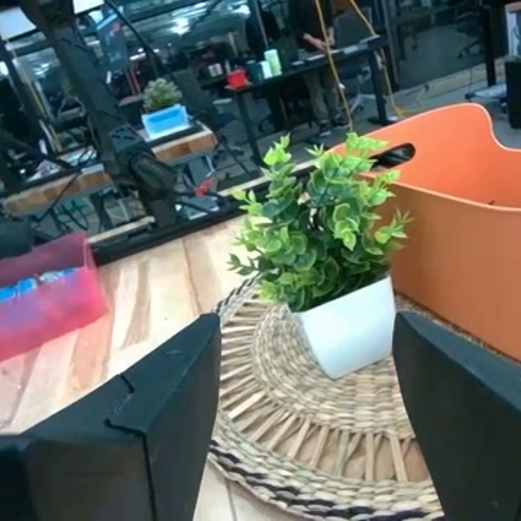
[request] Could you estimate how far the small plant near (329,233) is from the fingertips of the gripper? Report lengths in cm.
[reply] 18.2 cm
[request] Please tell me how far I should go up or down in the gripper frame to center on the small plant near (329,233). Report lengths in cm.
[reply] 3.1 cm down
